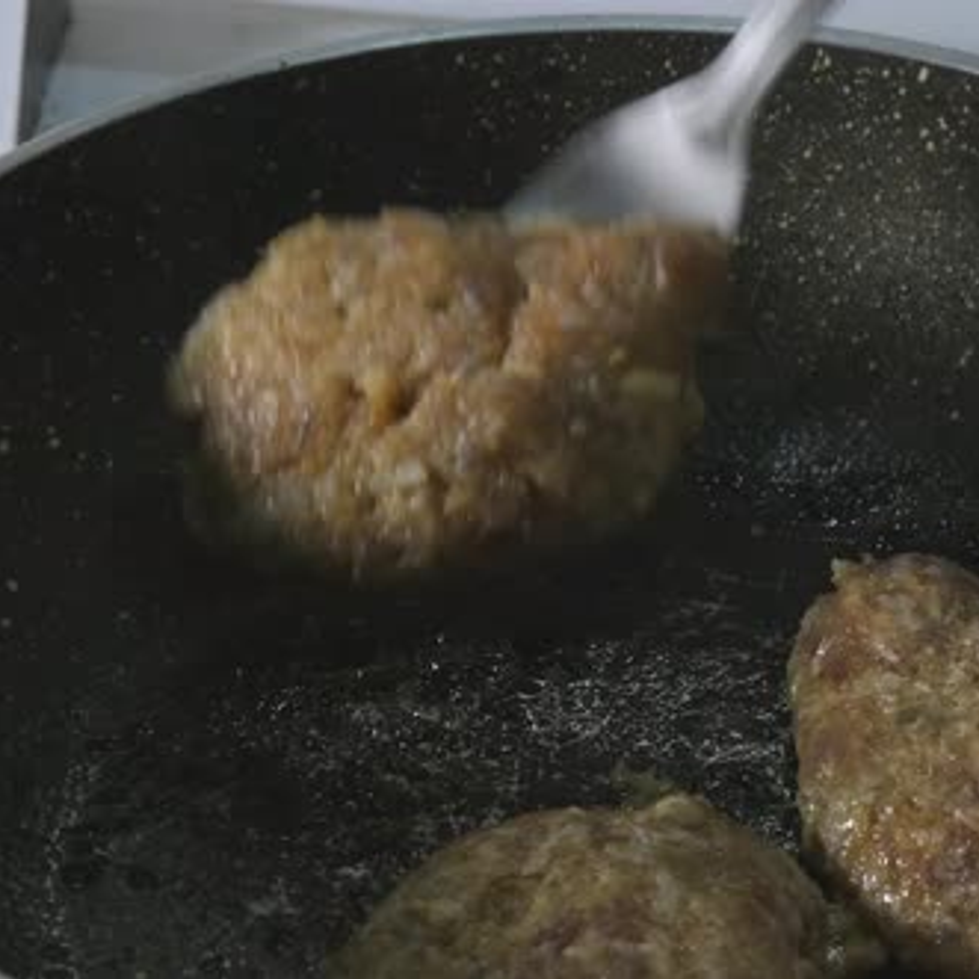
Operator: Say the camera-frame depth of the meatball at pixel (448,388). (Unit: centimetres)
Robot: 51.2 cm.
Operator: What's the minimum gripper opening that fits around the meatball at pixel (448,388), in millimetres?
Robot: 53 mm.
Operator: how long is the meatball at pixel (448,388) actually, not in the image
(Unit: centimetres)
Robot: 8.0 cm.
